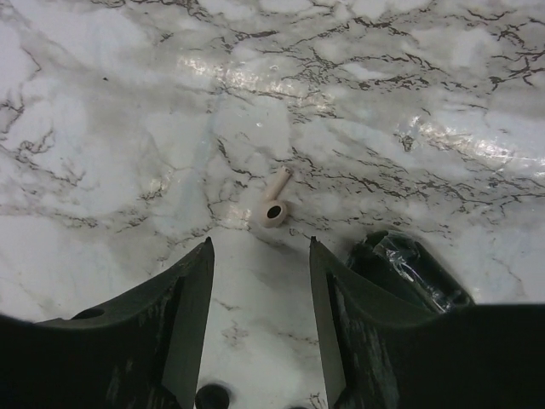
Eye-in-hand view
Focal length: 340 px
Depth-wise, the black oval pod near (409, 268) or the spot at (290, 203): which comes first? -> the black oval pod near (409, 268)
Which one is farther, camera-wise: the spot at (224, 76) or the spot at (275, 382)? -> the spot at (275, 382)
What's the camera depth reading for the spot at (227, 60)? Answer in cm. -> 16.6 cm
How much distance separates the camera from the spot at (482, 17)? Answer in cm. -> 13.8 cm
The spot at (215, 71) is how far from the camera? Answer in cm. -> 16.9 cm
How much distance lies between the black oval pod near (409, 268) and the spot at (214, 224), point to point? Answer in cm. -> 10.2 cm
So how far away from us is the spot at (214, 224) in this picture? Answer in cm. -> 18.5 cm
